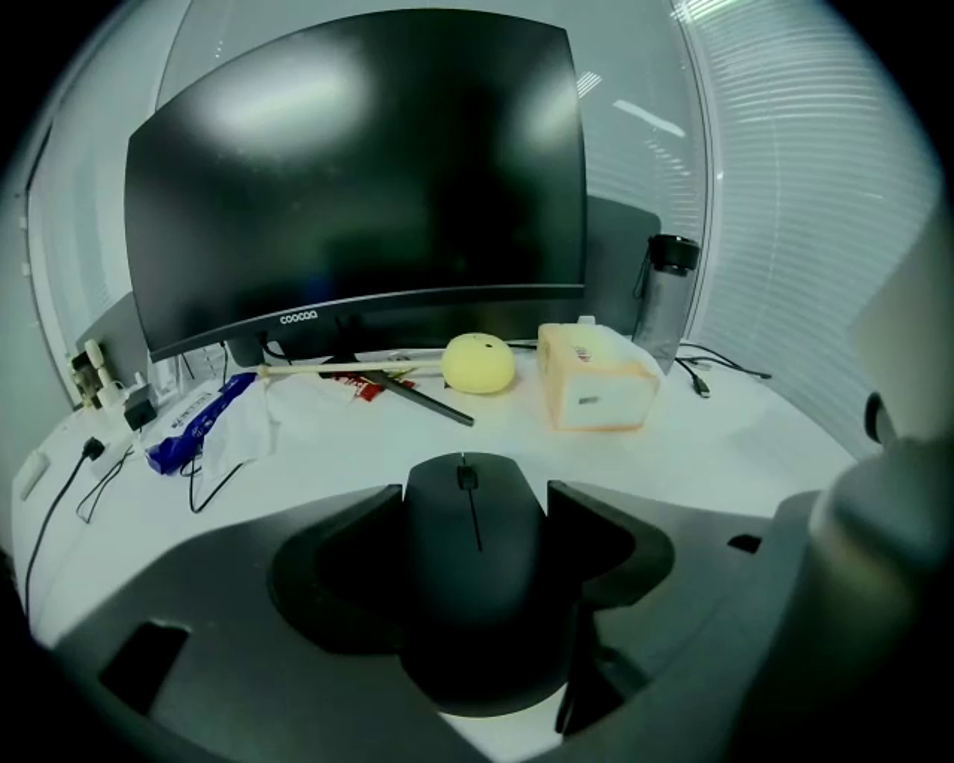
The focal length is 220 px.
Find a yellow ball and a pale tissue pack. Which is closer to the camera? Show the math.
Yellow ball: pixel (479, 364), depth ≈ 23.3 cm
Pale tissue pack: pixel (601, 382), depth ≈ 17.7 cm
Depths: 17.7 < 23.3
Closer to the camera: pale tissue pack
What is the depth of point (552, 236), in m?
0.199
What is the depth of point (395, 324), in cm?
31.8
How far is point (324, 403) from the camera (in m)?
0.238
